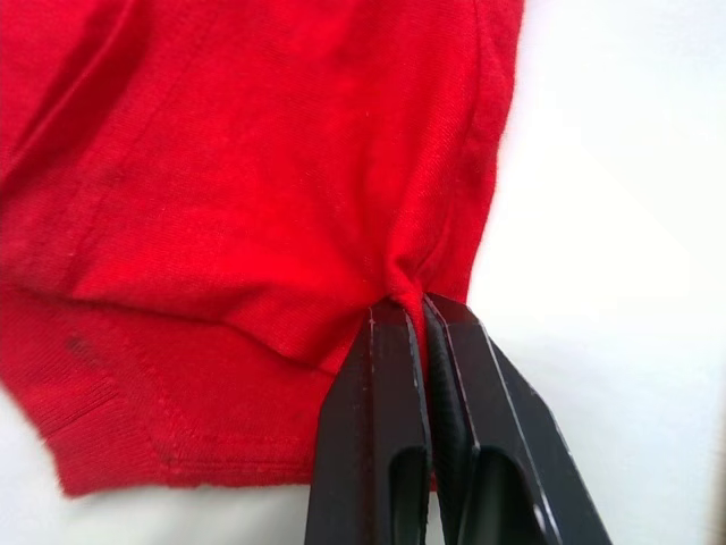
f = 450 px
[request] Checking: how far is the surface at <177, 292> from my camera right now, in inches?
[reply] 3.6 inches
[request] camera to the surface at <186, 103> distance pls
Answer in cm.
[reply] 10.7 centimeters
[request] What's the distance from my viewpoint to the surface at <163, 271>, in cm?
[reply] 9.1 centimeters
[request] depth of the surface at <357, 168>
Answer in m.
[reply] 0.104 meters
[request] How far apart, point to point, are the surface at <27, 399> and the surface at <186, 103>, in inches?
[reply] 2.9 inches
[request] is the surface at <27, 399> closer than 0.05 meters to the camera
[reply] no
